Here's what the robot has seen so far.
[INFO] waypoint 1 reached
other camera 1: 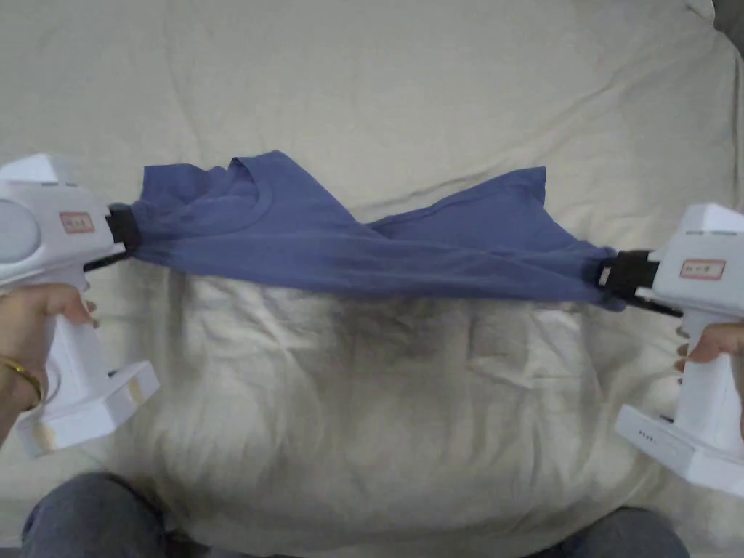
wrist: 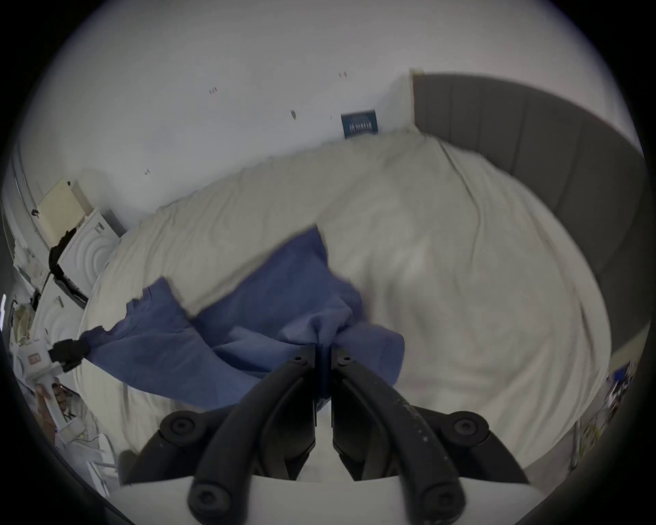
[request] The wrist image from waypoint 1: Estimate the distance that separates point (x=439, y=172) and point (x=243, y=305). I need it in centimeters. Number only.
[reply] 52.5
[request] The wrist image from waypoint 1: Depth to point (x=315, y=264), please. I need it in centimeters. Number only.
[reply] 29.8
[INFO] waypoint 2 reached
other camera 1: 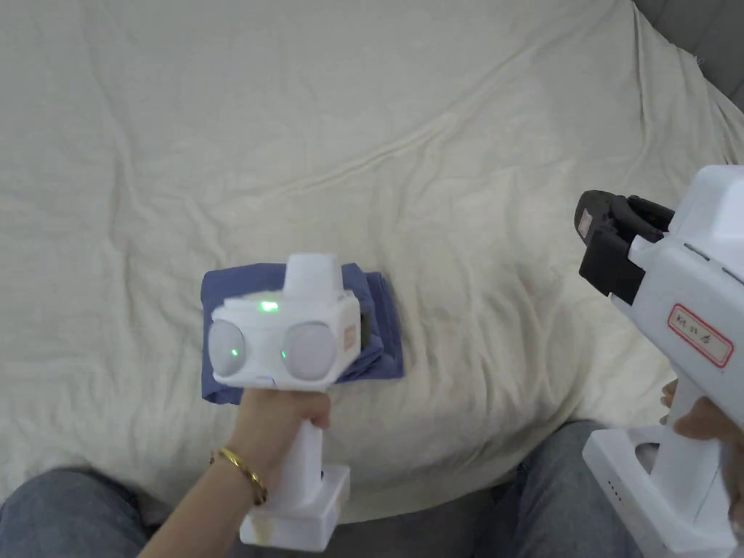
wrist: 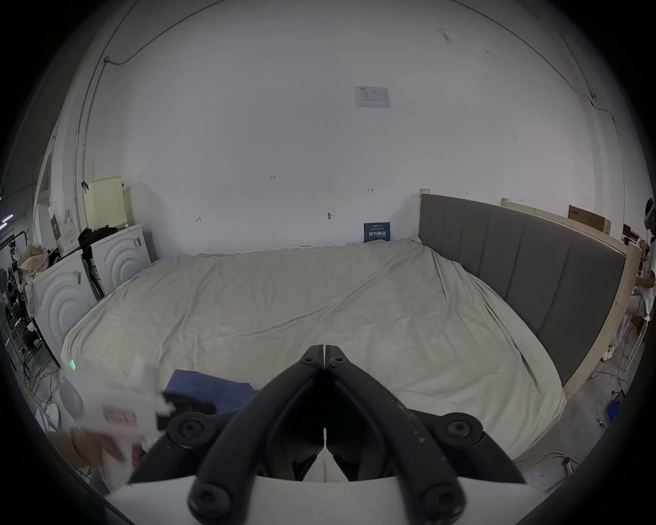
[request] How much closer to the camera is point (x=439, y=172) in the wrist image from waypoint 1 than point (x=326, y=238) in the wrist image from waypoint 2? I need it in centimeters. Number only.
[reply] 85.4
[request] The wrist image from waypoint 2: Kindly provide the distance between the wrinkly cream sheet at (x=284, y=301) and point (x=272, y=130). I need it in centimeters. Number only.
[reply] 105.5
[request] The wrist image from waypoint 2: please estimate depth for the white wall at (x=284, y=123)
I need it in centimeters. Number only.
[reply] 98.8
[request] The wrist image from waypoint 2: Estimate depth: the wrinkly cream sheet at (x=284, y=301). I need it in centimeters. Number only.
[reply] 62.1
